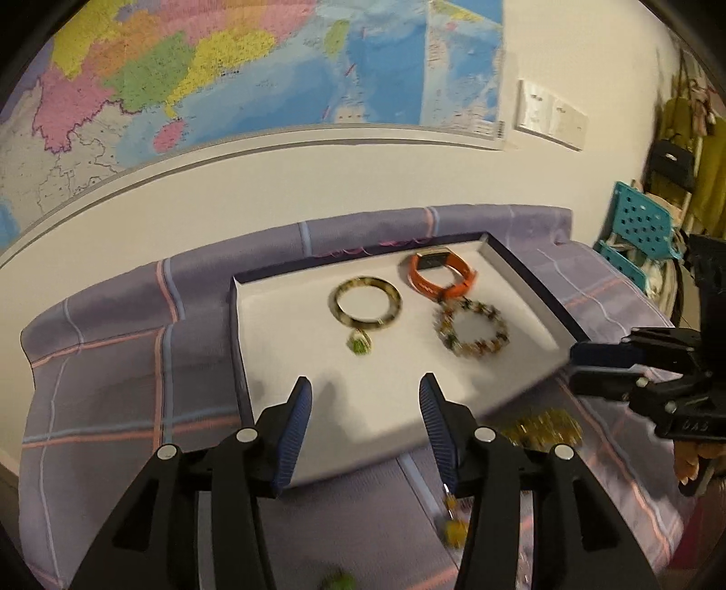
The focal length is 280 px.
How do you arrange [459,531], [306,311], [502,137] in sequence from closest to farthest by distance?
1. [459,531]
2. [306,311]
3. [502,137]

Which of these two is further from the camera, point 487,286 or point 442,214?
point 442,214

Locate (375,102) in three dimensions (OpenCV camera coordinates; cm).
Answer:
(1.2, -22.9, 23.9)

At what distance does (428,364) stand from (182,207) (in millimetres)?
291

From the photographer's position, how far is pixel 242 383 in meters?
0.168

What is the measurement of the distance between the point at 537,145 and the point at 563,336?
1.142ft

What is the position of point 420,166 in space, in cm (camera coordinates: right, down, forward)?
(7.3, -18.8, 31.5)

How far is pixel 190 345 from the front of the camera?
8.55 inches

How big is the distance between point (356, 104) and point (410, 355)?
0.261m

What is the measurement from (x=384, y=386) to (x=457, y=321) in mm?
97

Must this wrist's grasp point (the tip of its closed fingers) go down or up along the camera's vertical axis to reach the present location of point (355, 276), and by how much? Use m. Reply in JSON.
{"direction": "up", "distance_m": 0.072}

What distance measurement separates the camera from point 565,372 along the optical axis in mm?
215

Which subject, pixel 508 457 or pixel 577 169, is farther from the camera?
pixel 577 169

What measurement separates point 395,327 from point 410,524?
159 millimetres

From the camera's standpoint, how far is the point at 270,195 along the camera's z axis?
27.2 centimetres

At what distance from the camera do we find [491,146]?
12.81 inches

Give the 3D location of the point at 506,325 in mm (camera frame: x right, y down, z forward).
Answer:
(138, 12, 243)

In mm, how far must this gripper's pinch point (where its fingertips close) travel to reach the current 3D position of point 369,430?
65

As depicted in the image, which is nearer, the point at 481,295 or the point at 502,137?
the point at 481,295

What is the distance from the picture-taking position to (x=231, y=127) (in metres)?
0.205

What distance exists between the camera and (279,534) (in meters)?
0.123

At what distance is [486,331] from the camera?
0.791ft

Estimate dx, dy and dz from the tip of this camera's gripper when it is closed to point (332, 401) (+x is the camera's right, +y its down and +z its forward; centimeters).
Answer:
(-2.2, 2.8, 6.1)

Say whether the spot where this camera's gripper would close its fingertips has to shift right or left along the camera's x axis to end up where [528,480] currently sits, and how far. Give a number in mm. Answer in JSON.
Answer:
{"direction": "right", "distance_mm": 49}

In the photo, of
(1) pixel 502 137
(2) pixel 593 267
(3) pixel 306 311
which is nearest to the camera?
(3) pixel 306 311

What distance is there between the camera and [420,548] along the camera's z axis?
0.120 metres

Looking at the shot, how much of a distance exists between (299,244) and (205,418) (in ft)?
0.677
